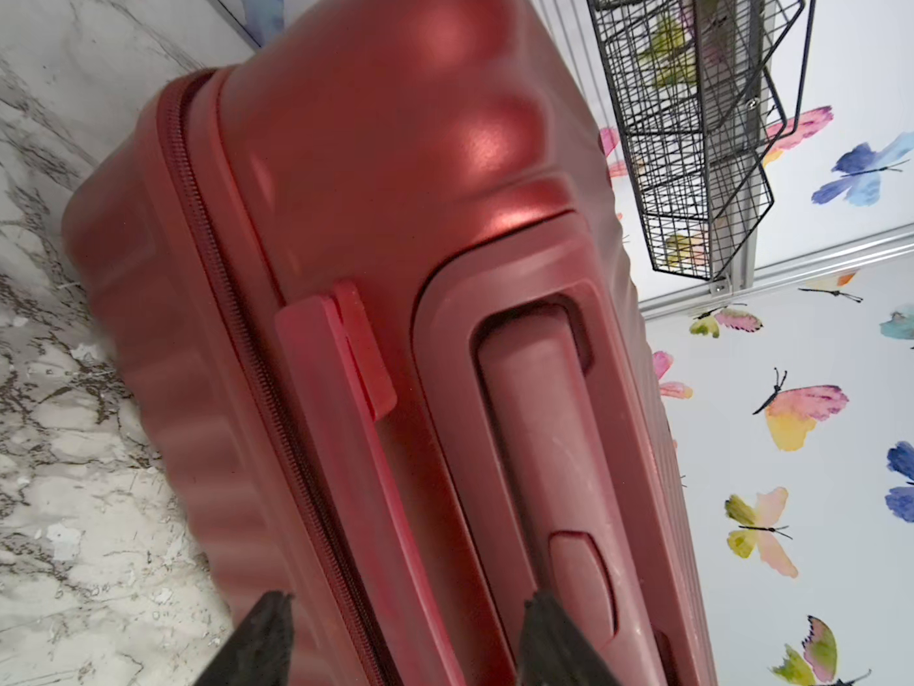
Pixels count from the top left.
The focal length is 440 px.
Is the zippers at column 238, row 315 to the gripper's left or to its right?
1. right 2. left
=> 2
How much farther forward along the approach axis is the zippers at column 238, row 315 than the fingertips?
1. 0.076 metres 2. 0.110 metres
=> 1
